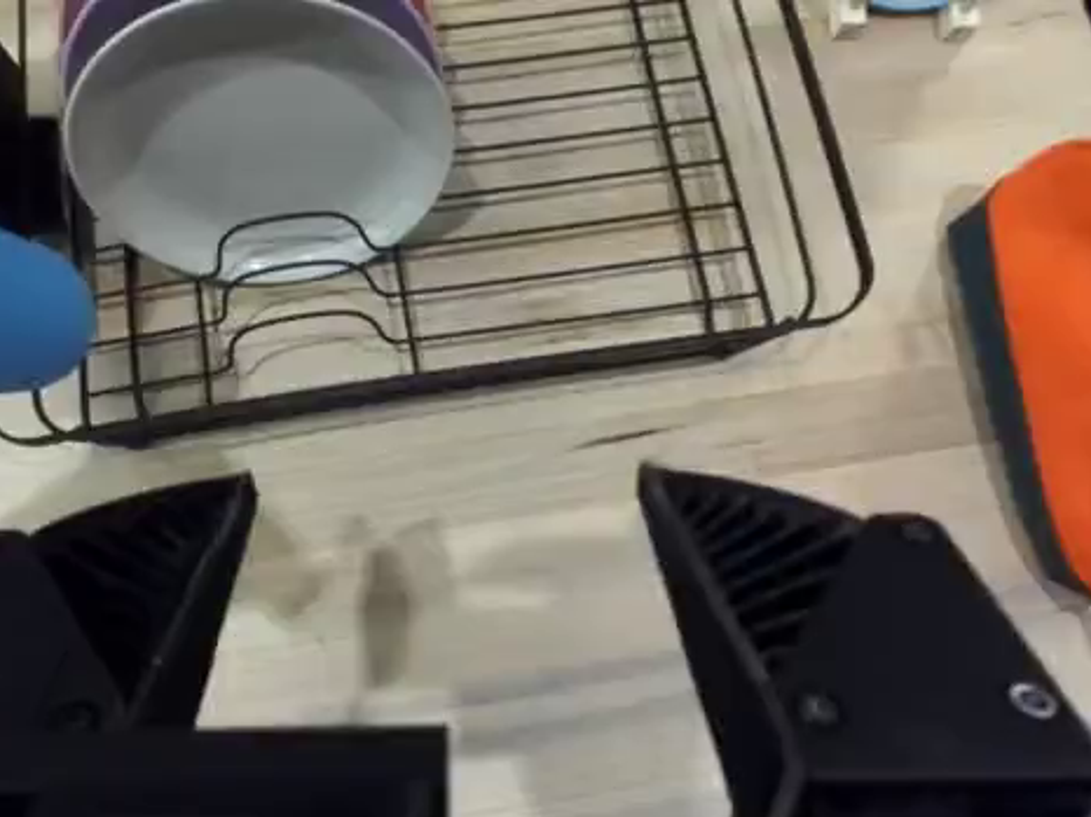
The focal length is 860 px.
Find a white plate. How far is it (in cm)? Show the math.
Position in the image: (261, 106)
Endpoints: (64, 141), (453, 141)
Apparent span = 453 - 64 = 389 px
Real span ≈ 17.5 cm
Depth = focal length × real span / apparent span = 860 × 17.5 / 389 = 38.7 cm
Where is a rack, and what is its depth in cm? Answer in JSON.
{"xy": [607, 253], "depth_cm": 48.3}
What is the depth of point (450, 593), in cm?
43.9
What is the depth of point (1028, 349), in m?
0.44
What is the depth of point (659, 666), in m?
0.43
